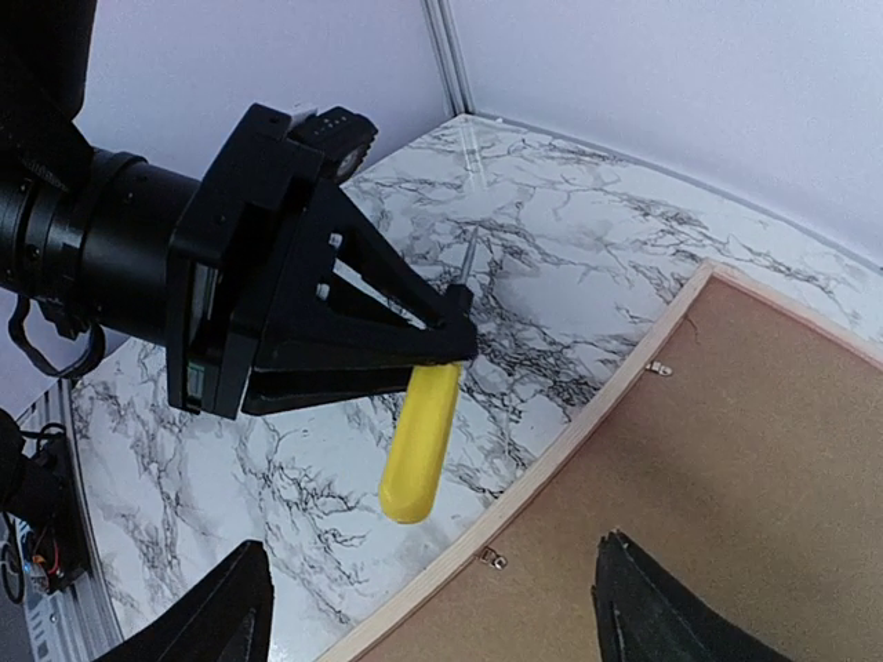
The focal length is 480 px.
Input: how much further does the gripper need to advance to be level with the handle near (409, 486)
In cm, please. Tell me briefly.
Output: The remaining forward travel before the fingers are even with the handle near (409, 486) is 4.0cm.
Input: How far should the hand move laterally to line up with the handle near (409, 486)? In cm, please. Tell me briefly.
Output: The side-to-side move that centers the gripper on the handle near (409, 486) is 0.7cm left.
